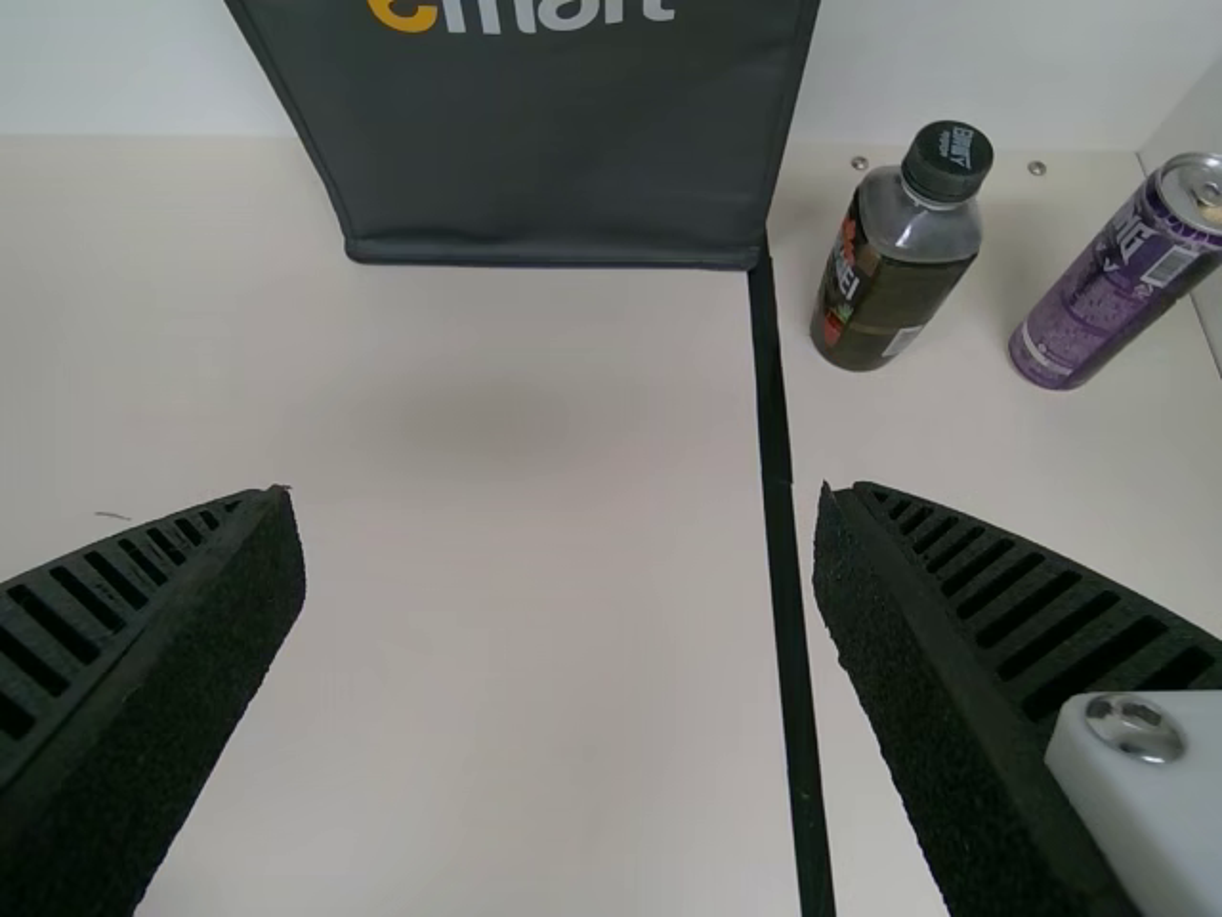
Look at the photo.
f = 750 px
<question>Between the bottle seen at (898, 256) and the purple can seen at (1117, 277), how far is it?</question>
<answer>About 5.1 inches apart.</answer>
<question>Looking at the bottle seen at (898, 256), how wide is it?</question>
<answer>It's about 2.9 inches across.</answer>
